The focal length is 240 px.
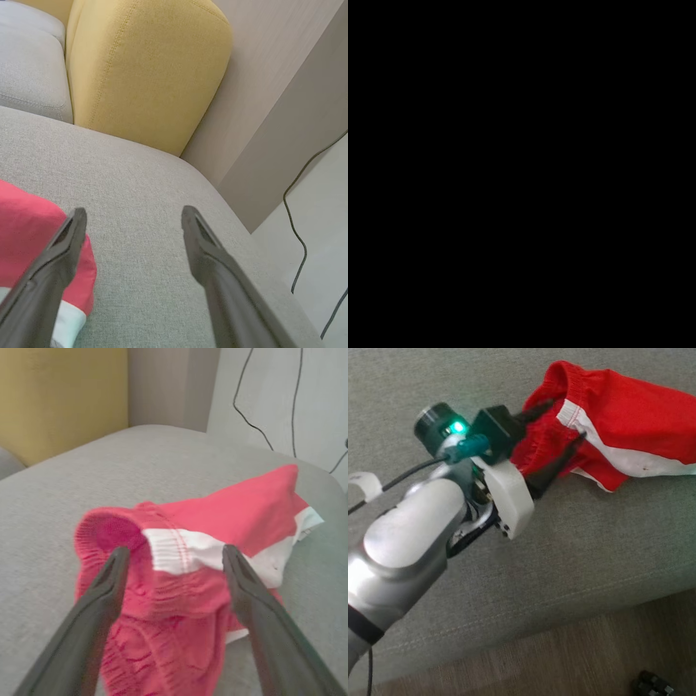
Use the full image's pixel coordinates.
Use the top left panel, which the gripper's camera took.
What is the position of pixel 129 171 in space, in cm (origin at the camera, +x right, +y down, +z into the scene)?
(-7.6, -0.5, 40.4)

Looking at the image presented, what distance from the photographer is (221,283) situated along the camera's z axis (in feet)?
0.235

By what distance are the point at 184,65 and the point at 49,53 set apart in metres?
0.746

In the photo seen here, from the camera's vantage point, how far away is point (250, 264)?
36.3 centimetres

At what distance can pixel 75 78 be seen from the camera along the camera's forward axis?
0.734 metres

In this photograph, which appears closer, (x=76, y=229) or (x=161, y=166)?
(x=76, y=229)

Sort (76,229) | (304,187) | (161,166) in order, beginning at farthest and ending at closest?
(304,187)
(161,166)
(76,229)

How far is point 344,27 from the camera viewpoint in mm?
491

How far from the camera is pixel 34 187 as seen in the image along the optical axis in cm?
25.0

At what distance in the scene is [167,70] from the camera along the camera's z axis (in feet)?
1.848

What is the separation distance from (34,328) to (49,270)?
18 mm

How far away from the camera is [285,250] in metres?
0.694

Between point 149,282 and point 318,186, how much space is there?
59.0 cm

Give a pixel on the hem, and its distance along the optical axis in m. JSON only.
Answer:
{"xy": [68, 321], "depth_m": 0.131}

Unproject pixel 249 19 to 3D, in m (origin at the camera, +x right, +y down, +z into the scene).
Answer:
(0.183, -0.381, 0.656)

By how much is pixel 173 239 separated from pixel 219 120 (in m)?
0.417

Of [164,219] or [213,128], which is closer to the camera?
[164,219]

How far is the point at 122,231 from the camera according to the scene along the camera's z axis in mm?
274
